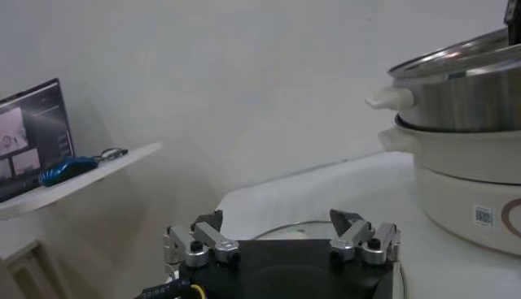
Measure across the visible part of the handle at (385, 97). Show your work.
True span ≈ 5.6 cm
Edge pixels: (370, 97), (413, 99)
Apparent span = sqrt((413 - 370)^2 + (99 - 97)^2) = 43 px
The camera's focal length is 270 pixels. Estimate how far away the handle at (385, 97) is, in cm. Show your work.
Depth = focal length * true span / apparent span = 270 * 5.6 / 43 = 35.2 cm
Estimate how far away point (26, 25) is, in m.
0.782
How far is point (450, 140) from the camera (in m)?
0.292
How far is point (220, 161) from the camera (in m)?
0.791
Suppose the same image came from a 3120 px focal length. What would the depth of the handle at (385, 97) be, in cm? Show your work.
Depth = focal length * true span / apparent span = 3120 * 5.6 / 43 = 406.3 cm
